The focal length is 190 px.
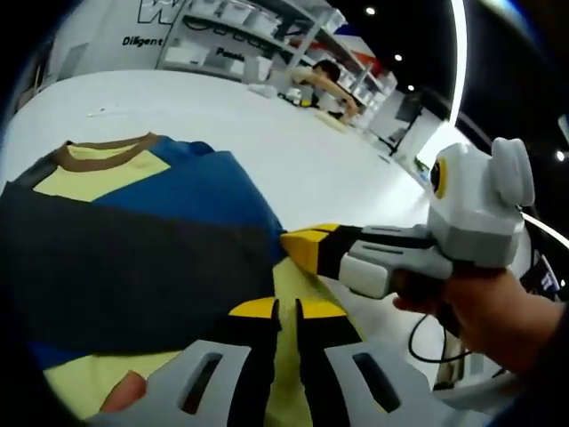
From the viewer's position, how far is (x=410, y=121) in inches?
56.94

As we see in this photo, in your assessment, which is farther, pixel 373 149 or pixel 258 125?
pixel 373 149

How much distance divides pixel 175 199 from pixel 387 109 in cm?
598.1

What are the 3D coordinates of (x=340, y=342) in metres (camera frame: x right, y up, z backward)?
(0.022, -0.054, -0.064)

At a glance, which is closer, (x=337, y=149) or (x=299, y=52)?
(x=337, y=149)

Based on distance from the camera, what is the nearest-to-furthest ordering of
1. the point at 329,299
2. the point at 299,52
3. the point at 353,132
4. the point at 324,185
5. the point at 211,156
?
the point at 329,299
the point at 211,156
the point at 324,185
the point at 353,132
the point at 299,52

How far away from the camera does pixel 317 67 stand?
1.123 m

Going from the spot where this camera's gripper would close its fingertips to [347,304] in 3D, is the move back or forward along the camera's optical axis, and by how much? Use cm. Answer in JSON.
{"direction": "forward", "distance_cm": 2.6}

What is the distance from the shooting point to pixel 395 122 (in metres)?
4.281

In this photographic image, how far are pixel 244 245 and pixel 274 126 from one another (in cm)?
36.4

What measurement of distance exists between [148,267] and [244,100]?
1.862 ft

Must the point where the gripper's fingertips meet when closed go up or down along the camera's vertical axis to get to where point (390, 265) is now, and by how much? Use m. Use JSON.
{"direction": "up", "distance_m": 0.022}

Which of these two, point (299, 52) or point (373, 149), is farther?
point (299, 52)

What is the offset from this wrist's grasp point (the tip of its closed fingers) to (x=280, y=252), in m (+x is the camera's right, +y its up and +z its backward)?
(-0.004, 0.018, -0.028)

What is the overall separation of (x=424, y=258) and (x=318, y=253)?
0.226ft

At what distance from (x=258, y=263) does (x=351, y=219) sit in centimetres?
17.6

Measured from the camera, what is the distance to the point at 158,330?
7.0 cm

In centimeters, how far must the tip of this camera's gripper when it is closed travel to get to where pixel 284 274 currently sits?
1.7

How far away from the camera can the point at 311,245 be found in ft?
0.420

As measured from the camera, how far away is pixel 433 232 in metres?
0.104

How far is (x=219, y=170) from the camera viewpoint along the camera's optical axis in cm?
18.3

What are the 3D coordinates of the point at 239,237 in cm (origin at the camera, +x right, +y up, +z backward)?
(-3.8, -2.0, -14.3)

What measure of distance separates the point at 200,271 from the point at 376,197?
0.397 metres

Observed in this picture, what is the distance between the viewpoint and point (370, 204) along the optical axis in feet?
1.145

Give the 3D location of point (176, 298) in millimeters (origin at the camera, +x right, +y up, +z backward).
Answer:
(-66, -51, -90)

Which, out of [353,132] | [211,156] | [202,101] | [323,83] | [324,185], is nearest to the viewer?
[211,156]

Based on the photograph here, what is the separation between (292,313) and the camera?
0.396ft
